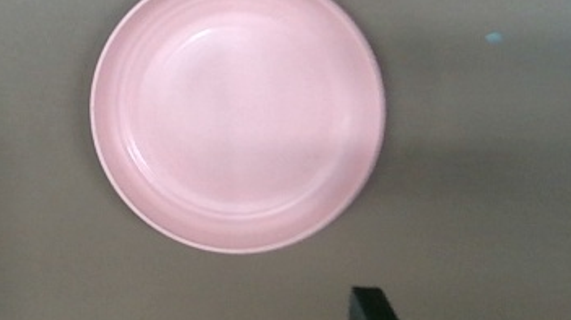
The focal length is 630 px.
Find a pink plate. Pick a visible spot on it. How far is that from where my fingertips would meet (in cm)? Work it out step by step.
Where the fingertips would meet: pixel (164, 319), depth ≈ 16.4 cm
Pink plate: pixel (239, 108), depth ≈ 45.0 cm
Forward = object depth - fingertip depth = 45.0 - 16.4 = 28.6 cm
Right of the fingertips ≈ 3.6 cm
Down from the fingertips ≈ -4.4 cm
Straight-line distance = √(forward² + right² + down²) = √(28.6² + 3.6² + (-4.4)²) = 29.2 cm
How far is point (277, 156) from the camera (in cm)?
45.4
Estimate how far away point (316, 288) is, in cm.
47.0
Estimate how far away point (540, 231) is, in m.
0.45
